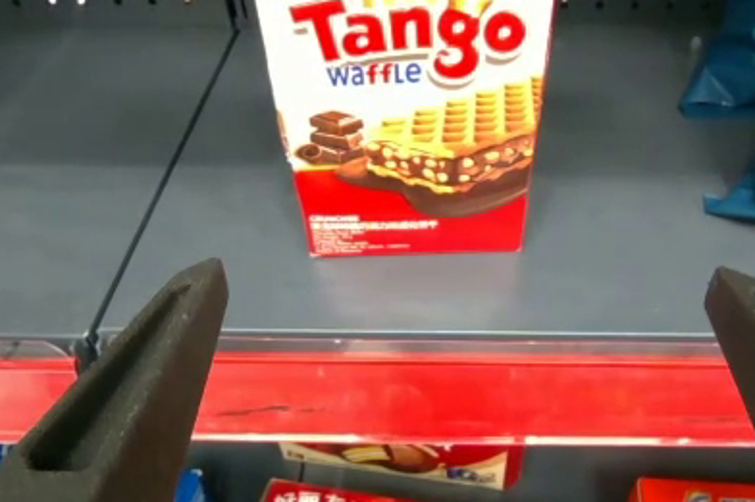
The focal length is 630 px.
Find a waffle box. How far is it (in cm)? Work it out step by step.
Position in the image: (405, 35)
Edge pixels: (276, 105), (540, 105)
Size in the image = 540 - 276 = 264 px
Actual size: about 9.3 cm
Distance from the camera = focal length * actual size / size in the image = 630 * 9.3 / 264 = 22.2 cm
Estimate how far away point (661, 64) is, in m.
0.387
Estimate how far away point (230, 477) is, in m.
0.631
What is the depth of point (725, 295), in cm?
11.3
